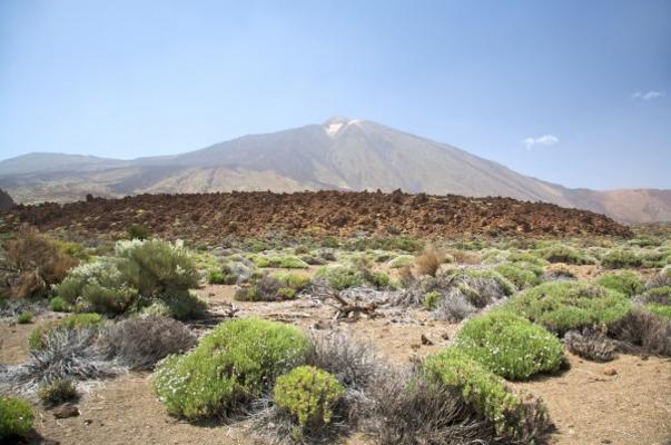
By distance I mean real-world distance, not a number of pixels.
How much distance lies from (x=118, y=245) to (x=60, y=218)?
2405cm

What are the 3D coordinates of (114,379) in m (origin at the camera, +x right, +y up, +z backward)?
(-2.23, -1.59, -4.43)

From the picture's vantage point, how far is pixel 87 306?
6949 mm

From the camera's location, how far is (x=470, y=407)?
3.48 m

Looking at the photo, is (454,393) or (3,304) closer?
(454,393)

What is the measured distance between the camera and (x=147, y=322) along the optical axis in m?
5.31

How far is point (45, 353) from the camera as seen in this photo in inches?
178

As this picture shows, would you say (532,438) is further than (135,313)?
No

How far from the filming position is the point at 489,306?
7059 millimetres

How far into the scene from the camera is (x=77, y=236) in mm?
22297

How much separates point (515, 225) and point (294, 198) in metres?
14.7

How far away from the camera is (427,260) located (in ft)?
31.9

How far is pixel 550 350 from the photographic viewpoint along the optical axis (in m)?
4.75

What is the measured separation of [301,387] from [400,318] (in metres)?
4.01

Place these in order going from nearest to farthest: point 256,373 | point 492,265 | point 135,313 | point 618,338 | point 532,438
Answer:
point 532,438 < point 256,373 < point 618,338 < point 135,313 < point 492,265

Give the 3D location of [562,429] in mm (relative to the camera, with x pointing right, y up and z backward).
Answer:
(1818, -1662, -3518)

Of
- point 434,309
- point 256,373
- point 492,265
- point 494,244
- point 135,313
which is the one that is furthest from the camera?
point 494,244

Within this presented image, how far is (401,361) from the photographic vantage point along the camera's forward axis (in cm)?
510

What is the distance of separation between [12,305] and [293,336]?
5689mm

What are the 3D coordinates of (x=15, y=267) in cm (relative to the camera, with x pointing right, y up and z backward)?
(-633, -89, -867)

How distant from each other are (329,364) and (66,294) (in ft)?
17.9

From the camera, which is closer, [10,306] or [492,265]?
[10,306]

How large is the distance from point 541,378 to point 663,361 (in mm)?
1535
